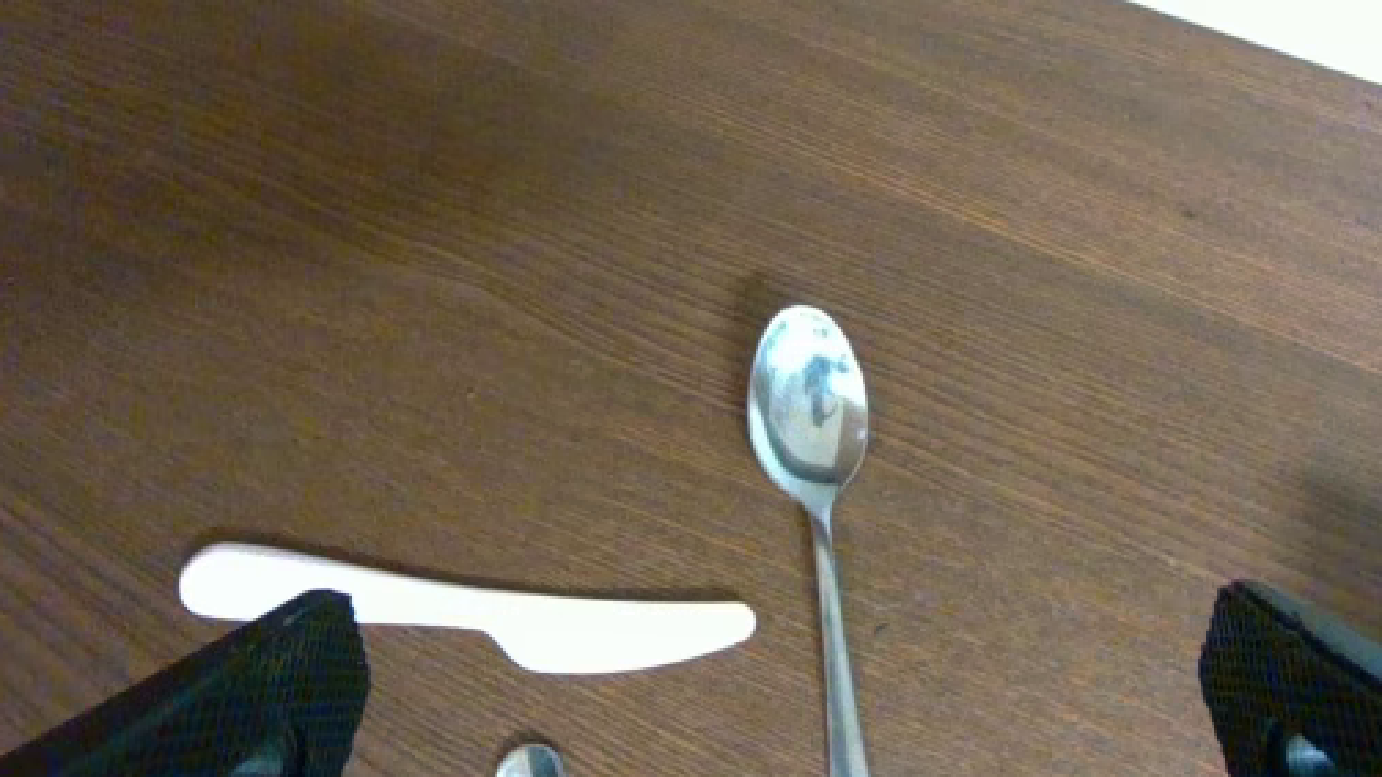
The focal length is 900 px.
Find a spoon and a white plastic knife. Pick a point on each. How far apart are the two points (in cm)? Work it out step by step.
Spoon: pixel (809, 396), depth ≈ 29.6 cm
White plastic knife: pixel (564, 635), depth ≈ 27.6 cm
Gap across the image ≈ 10.5 cm
Depth gap = 29.6 - 27.6 = 2.0 cm
Distance = √(gap across the image² + depth gap²) = √(10.5² + 2.0²) = 10.7 cm
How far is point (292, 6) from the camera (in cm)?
38.5
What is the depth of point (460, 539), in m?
0.289
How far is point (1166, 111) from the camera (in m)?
0.383
